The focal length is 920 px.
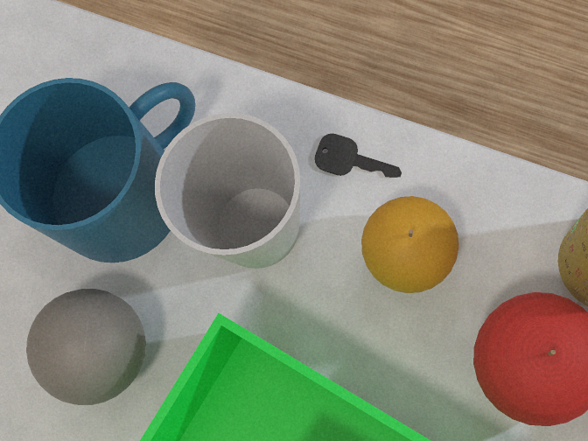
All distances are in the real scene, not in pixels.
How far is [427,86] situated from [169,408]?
3.017ft

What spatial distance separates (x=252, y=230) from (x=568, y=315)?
212 mm

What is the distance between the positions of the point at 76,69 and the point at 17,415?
24.1 centimetres

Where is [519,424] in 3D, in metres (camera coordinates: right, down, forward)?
(0.141, 0.128, 0.570)

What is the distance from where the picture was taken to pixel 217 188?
0.594 meters

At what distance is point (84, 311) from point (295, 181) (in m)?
0.152

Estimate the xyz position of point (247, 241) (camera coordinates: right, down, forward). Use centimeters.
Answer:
(-3.1, 1.4, 61.2)

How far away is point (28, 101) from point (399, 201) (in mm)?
230

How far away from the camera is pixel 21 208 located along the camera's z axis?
559mm

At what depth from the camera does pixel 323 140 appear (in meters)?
0.623

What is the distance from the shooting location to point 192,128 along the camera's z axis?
1.701 feet

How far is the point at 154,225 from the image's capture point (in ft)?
1.942

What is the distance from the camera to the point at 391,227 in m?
0.552

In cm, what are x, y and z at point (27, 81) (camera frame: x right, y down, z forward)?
(-18.9, -9.9, 66.0)

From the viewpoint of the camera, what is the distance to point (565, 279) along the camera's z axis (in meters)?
0.572

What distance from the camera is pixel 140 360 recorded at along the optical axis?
1.863ft

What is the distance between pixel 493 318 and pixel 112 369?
0.744 feet

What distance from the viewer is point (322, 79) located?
1368 millimetres
